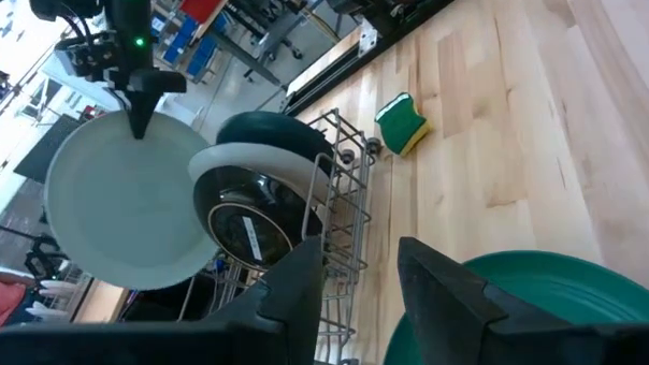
Looking through the camera, the spot at pixel (316, 180) is about 44 cm away.
Looking through the camera, the spot at pixel (267, 41) is about 347 cm away.
Looking through the camera, the spot at pixel (256, 176) is about 45 cm away.
Looking through the camera, the spot at pixel (606, 311) is about 25 cm away.
Looking through the camera, the spot at pixel (116, 22) is about 46 cm away.
